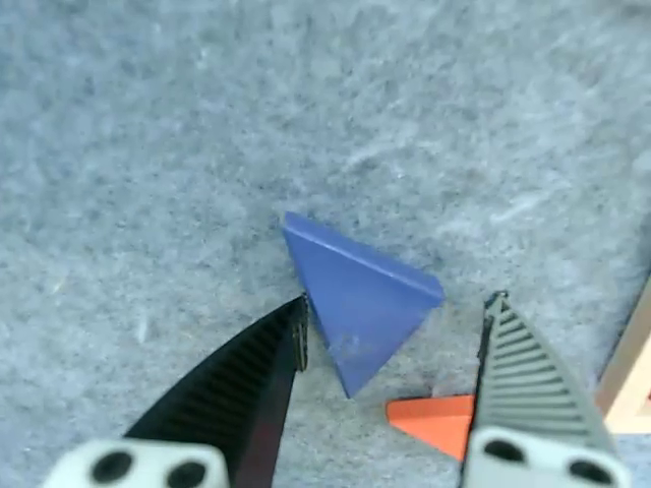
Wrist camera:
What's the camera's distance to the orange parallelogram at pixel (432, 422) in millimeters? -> About 146 millimeters
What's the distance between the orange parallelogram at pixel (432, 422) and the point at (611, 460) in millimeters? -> About 80 millimeters
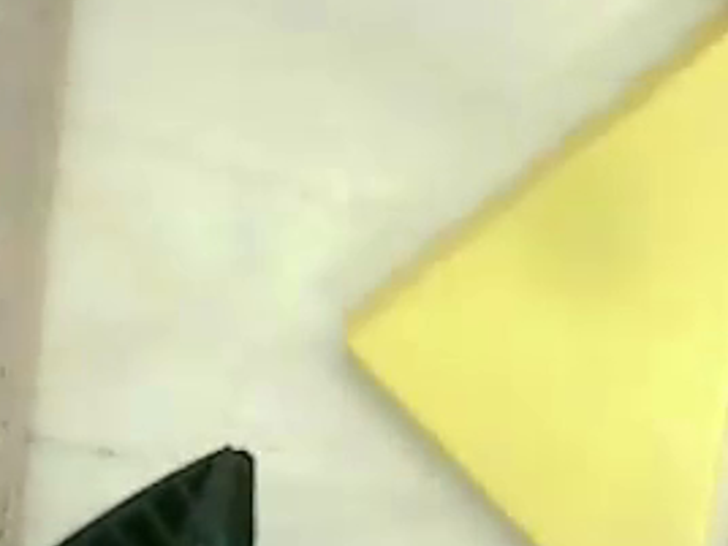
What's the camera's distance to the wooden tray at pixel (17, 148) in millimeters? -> About 146 millimeters
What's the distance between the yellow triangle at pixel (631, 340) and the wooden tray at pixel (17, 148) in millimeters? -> About 78 millimeters
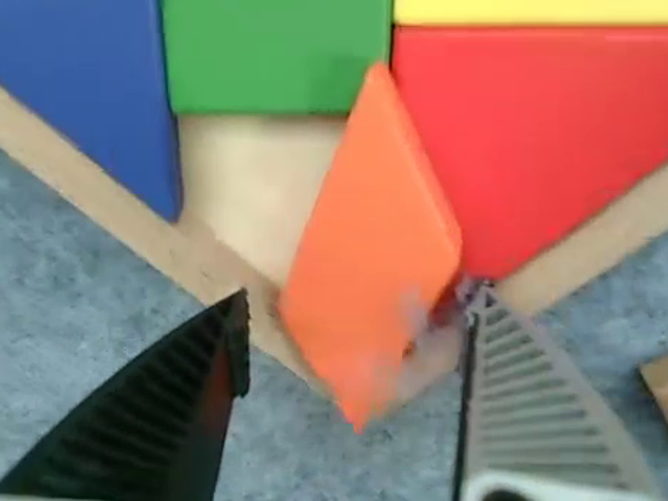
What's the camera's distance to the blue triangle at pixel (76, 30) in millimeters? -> About 98 millimeters
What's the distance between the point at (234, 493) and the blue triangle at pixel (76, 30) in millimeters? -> About 122 millimeters
